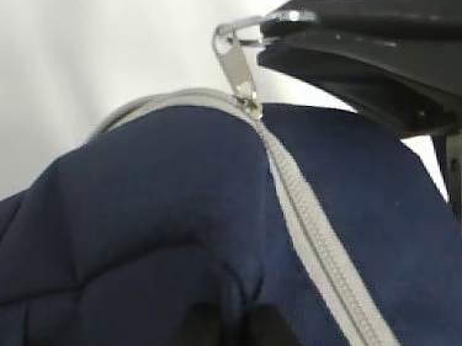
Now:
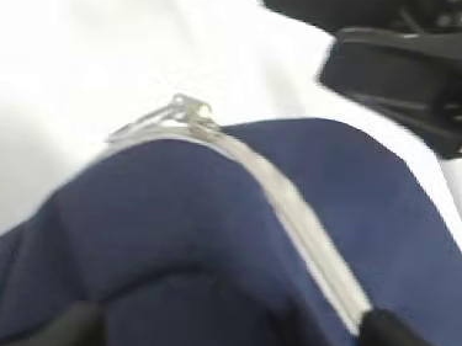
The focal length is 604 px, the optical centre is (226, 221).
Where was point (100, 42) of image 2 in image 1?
[83, 22]
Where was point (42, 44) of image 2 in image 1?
[22, 22]
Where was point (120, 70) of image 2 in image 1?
[103, 52]
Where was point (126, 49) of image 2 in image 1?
[111, 31]
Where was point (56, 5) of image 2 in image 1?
out of view
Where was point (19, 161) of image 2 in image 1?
out of view
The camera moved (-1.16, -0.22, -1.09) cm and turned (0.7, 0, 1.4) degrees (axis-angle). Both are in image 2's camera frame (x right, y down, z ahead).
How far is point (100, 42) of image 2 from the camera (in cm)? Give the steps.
In image 1: (83, 22)
Lens distortion: small
Without the rotation = (83, 22) rotated by (-0.7, 0, -1.4) degrees = (79, 34)
Shift in x = 79 - 100 = -21 px
Pixels from centre = 79 - 226 = -147 px
Depth = (focal length * move right - pixels from centre * move ahead) / shift = (604 * (-1.16) - (-147) * (-1.09)) / (-21) = (-700.64 - 160.23) / (-21) = -860.87 / (-21) = 41.0 cm
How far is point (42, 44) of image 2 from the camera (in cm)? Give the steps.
In image 1: (22, 22)
Lens distortion: small
Without the rotation = (22, 22) rotated by (-0.7, 0, -1.4) degrees = (18, 35)
Shift in x = 18 - 42 = -24 px
Pixels from centre = 18 - 226 = -208 px
Depth = (focal length * move right - pixels from centre * move ahead) / shift = (604 * (-1.16) - (-208) * (-1.09)) / (-24) = (-700.64 - 226.72) / (-24) = -927.36 / (-24) = 38.6 cm
